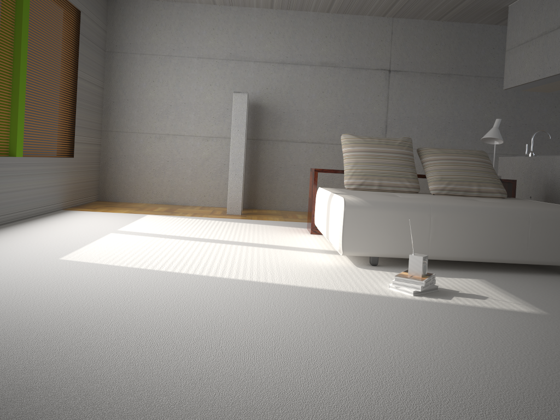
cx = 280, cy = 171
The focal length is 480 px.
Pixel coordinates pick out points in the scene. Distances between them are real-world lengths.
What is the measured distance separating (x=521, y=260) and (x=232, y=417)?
3040mm

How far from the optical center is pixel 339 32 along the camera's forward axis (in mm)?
7614

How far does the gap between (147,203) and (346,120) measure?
3.38 m

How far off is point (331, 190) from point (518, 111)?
4.70 meters

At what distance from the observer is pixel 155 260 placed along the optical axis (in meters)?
3.53

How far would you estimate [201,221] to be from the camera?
5765 mm

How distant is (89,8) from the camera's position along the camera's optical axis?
21.9 feet

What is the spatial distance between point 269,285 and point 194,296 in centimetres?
52

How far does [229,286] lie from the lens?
292cm

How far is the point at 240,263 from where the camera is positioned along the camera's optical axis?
3586mm

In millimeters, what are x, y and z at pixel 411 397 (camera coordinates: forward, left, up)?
(1634, -445, -764)

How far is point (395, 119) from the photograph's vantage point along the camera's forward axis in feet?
25.2

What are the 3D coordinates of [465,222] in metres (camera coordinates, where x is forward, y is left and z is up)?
(3.70, -1.42, -0.39)

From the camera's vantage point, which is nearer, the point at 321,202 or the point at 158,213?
the point at 321,202

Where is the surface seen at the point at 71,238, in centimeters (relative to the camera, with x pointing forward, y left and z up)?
(421, 181, -58)

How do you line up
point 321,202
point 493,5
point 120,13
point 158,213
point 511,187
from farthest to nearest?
point 120,13, point 493,5, point 158,213, point 511,187, point 321,202

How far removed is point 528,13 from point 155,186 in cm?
579

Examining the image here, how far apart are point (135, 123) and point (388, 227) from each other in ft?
16.6

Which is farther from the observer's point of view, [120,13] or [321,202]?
[120,13]

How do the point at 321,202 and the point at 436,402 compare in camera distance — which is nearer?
the point at 436,402

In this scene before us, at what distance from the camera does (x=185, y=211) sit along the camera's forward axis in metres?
6.75

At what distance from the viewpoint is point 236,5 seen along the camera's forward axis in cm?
750

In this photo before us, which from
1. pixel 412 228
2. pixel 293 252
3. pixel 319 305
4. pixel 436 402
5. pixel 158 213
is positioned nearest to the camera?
pixel 436 402
